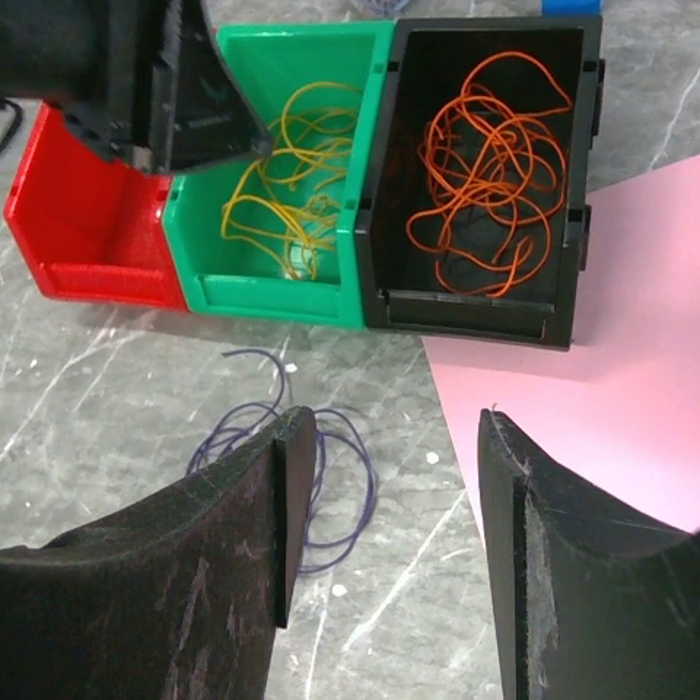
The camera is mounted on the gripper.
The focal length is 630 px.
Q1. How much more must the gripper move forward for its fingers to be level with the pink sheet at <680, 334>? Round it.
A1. 16 cm.

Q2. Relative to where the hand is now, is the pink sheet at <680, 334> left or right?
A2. Right.

